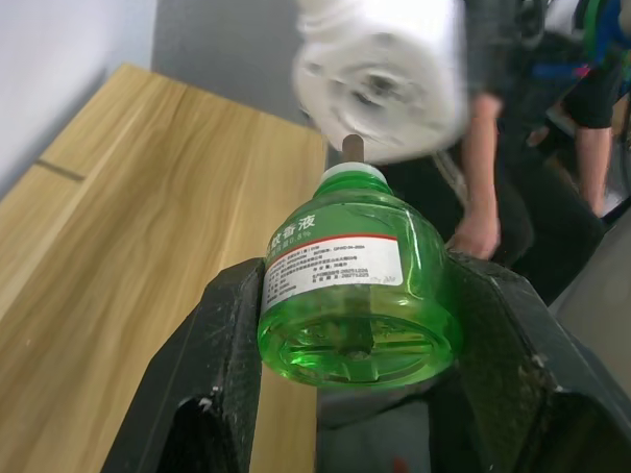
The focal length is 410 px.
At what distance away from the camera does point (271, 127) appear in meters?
0.574

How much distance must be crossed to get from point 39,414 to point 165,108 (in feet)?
1.219

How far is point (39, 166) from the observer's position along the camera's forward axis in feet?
1.299

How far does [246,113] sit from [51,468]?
0.455 metres

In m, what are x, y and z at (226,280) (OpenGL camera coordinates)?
(-0.017, -0.009, -0.080)

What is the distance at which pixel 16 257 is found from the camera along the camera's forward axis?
0.334 metres

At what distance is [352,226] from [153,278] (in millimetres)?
323

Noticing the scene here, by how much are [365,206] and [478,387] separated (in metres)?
0.040

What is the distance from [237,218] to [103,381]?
203 mm

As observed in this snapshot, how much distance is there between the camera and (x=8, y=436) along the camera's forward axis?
262 millimetres

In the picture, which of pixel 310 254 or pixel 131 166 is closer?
pixel 310 254

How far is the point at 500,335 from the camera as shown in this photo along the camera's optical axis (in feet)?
0.219

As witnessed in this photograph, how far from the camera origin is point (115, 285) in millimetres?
347

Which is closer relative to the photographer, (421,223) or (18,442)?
(421,223)

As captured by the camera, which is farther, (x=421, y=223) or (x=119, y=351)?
(x=119, y=351)

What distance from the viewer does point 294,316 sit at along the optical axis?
2.98 inches

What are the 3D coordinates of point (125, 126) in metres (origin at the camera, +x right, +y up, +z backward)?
(-0.219, 0.127, -0.471)

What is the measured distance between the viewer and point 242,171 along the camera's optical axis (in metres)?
0.493

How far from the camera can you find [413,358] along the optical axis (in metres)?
0.085

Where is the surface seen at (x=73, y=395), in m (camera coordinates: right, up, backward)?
(-0.170, -0.112, -0.287)

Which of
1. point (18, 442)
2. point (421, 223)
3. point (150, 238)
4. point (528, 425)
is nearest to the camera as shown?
point (528, 425)

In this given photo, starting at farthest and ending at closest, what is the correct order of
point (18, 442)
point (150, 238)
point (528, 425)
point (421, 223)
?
point (150, 238), point (18, 442), point (421, 223), point (528, 425)
